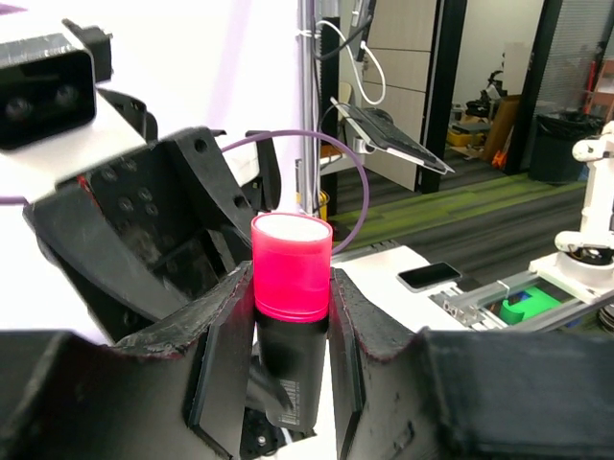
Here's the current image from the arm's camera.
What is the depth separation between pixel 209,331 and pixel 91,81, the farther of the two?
8 cm

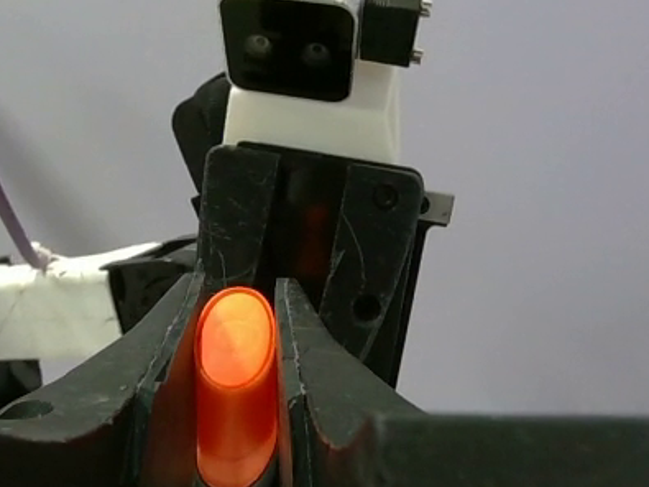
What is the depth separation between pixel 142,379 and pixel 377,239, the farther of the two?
11 cm

